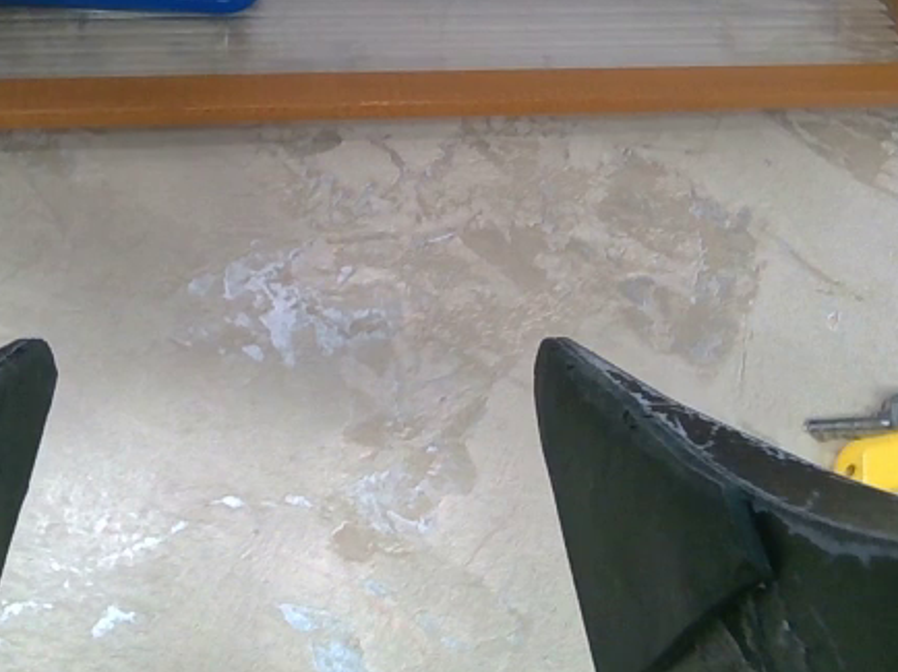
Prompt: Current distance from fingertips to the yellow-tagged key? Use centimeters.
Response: Something like 27.0 cm.

